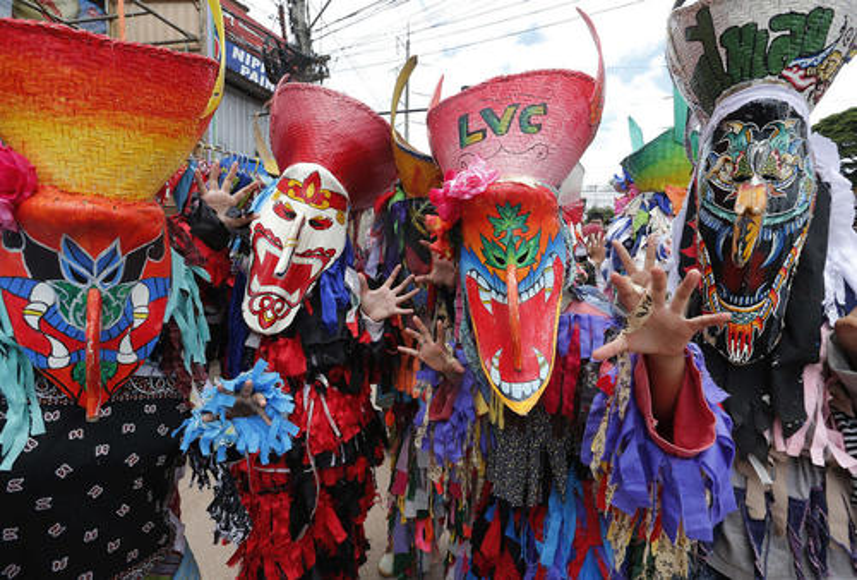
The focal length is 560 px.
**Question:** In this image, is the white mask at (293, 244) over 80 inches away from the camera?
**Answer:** no

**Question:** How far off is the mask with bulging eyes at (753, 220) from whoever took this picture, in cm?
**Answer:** 106 centimeters

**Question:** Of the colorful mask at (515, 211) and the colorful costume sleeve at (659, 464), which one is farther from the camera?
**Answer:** the colorful mask

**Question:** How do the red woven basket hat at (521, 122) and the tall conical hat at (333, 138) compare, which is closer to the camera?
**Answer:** the red woven basket hat

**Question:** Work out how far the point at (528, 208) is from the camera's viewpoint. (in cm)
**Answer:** 111 centimeters

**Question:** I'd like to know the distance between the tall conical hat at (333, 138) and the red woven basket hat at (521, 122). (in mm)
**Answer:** 513 millimeters

